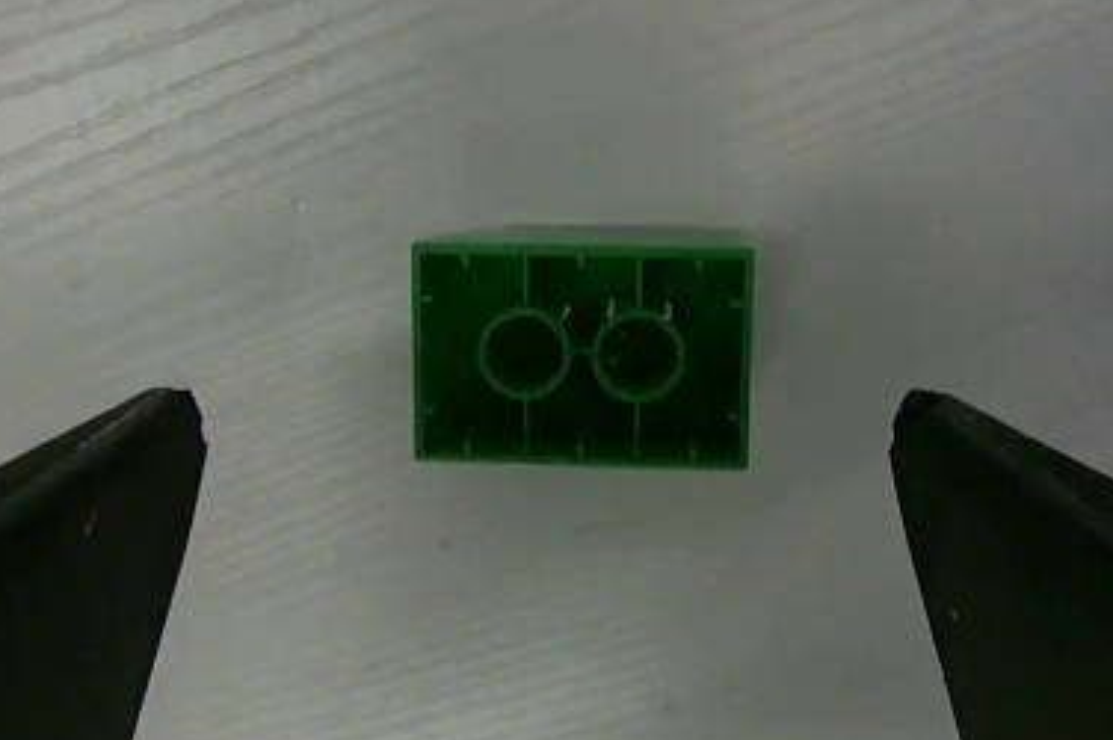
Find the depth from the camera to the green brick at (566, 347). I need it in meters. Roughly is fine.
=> Somewhere near 0.16 meters.
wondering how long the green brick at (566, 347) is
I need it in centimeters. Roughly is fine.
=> 5 centimeters.
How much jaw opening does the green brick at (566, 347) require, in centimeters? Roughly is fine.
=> 3 centimeters or so.
